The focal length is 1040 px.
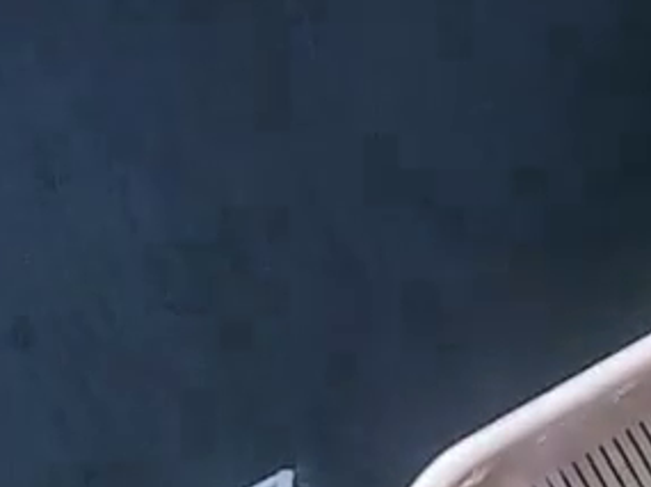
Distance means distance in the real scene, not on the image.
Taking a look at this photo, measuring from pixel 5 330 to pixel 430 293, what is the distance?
0.125 m

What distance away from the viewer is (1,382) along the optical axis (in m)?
0.308

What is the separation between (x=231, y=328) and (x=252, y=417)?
0.026m

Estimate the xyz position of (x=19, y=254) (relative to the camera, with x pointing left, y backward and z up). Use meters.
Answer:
(0.089, -0.315, -0.004)

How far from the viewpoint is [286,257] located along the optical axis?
11.69 inches

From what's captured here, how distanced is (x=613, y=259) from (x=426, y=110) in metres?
0.067

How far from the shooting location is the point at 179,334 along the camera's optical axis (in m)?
0.299

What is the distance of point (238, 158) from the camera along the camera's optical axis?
306 millimetres

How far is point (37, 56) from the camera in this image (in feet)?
1.069

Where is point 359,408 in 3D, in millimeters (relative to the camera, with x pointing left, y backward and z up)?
(-9, -284, -45)

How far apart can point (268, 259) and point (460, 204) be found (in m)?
0.057

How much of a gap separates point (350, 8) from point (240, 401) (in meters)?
0.117

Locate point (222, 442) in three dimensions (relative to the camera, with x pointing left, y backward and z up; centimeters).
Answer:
(2.9, -29.0, -5.6)

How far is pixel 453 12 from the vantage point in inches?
11.83

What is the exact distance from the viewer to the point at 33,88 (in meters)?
0.324

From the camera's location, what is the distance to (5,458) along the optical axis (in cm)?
30.3

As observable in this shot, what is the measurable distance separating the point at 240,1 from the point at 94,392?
12.1cm

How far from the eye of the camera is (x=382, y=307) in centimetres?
28.8
